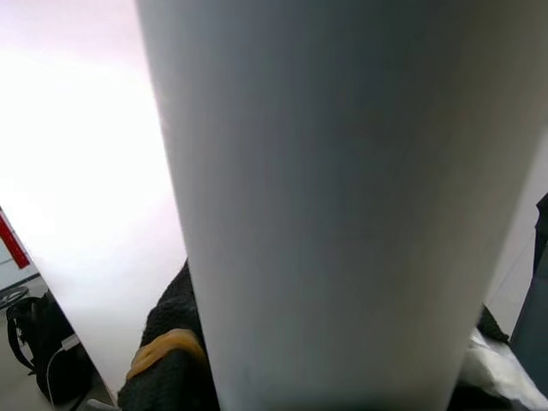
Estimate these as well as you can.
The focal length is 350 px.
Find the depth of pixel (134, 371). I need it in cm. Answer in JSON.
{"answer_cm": 6.2}
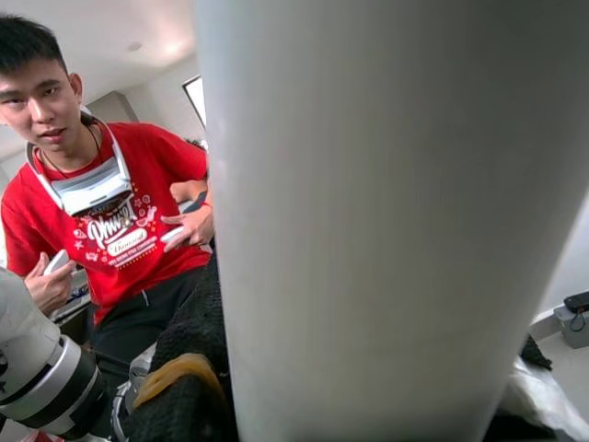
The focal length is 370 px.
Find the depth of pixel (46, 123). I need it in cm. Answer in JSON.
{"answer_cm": 81.0}
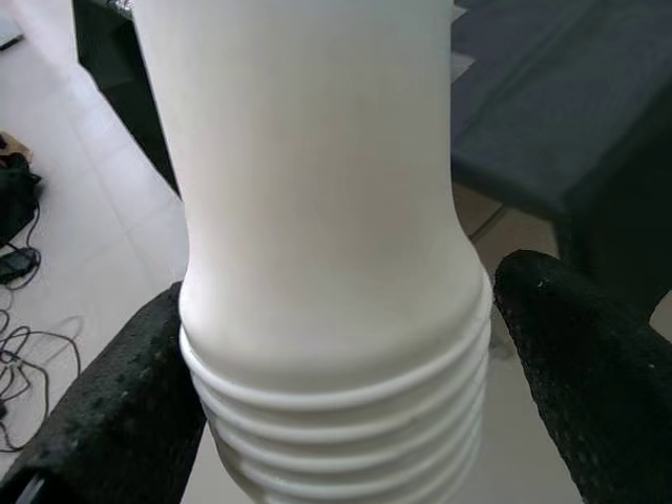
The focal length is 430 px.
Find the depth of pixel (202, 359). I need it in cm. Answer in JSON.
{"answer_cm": 6.6}
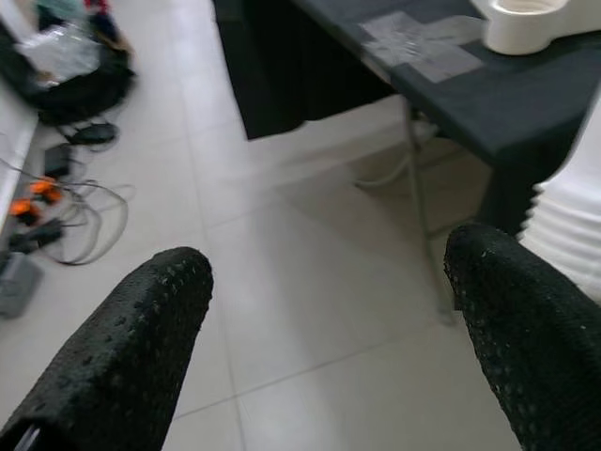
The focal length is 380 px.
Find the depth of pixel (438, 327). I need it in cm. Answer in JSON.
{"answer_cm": 87.1}
